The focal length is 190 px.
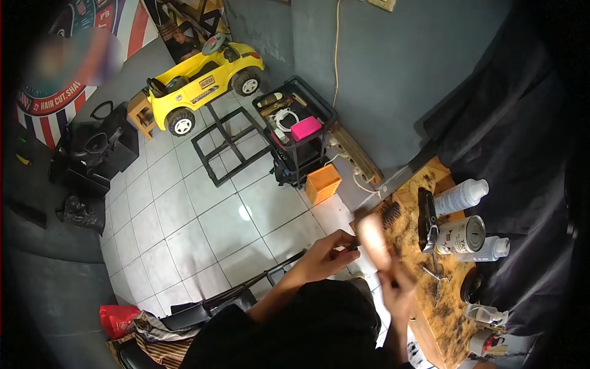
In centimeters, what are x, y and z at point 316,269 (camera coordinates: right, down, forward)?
(4.2, 13.9, 30.3)

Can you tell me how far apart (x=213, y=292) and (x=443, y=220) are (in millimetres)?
1461

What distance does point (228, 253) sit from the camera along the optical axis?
1.28 m

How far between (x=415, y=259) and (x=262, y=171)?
119.8 centimetres

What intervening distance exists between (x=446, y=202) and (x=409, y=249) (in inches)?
6.17

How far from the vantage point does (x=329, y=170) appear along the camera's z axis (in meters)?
1.14

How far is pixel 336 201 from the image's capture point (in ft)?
4.54

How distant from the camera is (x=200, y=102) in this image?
85.2 centimetres

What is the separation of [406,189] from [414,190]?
0.092ft

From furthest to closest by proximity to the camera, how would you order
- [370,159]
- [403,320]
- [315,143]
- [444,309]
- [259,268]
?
[259,268]
[315,143]
[370,159]
[444,309]
[403,320]

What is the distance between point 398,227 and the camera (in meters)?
0.42

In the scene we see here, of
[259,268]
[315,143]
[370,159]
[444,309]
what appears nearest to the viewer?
[444,309]

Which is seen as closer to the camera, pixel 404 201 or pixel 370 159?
pixel 404 201

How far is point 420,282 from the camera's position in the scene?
36.9 cm

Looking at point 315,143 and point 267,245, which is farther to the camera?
point 267,245

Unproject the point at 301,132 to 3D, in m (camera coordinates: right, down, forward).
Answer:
(0.044, -0.248, 0.802)

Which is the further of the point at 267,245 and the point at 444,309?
the point at 267,245

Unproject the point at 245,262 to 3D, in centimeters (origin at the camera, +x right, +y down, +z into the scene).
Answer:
(-32.9, 52.8, 125.5)

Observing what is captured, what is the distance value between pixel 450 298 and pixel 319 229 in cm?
105.0

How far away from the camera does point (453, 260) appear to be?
372 mm

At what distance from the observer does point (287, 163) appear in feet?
3.77

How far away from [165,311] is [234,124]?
1816 millimetres

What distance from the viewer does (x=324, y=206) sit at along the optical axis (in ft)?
4.50
